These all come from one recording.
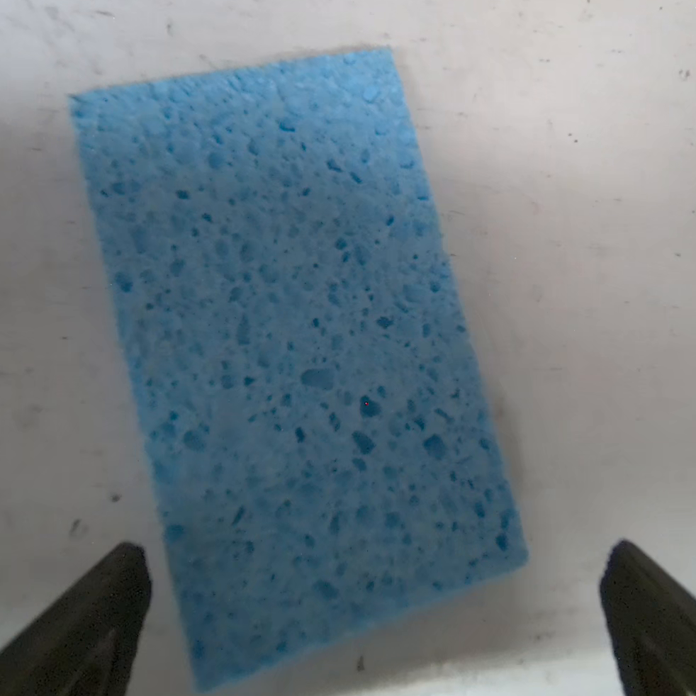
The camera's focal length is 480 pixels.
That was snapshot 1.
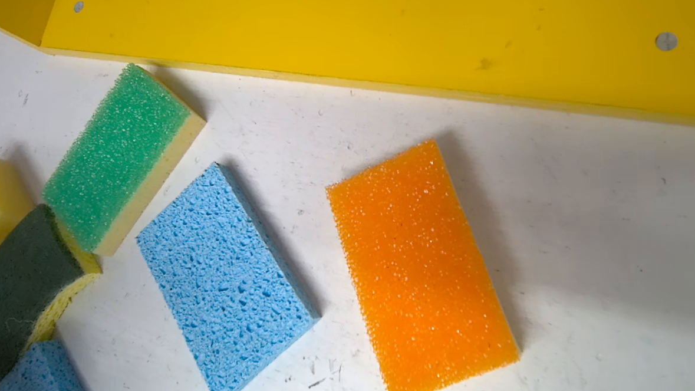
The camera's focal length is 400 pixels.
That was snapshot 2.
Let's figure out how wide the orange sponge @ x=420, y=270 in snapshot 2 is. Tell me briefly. About 0.068 meters, judging by the image.
